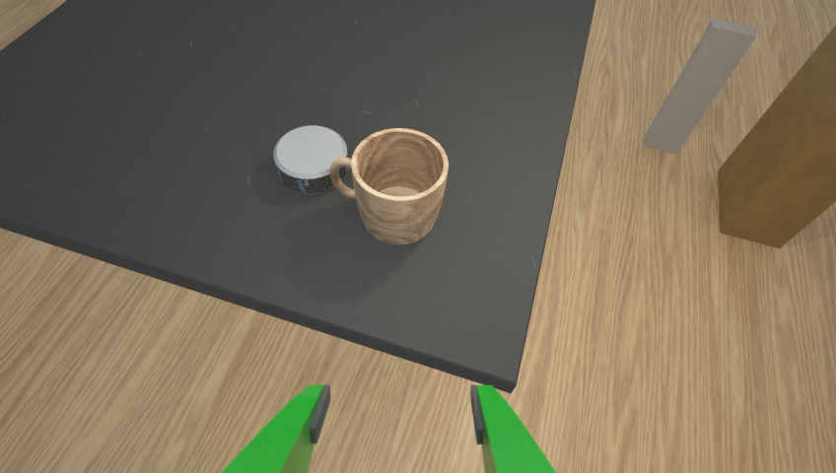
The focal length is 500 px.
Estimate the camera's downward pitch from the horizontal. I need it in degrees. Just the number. 56
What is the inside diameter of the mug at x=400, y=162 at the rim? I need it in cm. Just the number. 8.8
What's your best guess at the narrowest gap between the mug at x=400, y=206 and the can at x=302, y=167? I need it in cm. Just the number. 1.5
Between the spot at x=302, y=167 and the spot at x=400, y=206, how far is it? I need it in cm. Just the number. 14.8
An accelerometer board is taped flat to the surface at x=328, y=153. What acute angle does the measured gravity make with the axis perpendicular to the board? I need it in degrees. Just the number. 0
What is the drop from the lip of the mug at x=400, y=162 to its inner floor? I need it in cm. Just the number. 8.4
